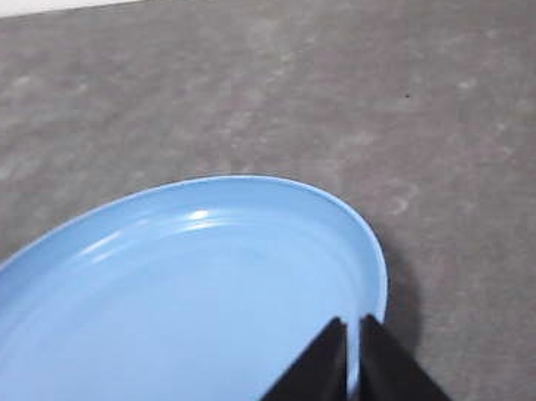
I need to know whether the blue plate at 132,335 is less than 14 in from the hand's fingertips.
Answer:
yes
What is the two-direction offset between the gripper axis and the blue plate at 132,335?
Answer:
left 3.9 in, down 4.2 in
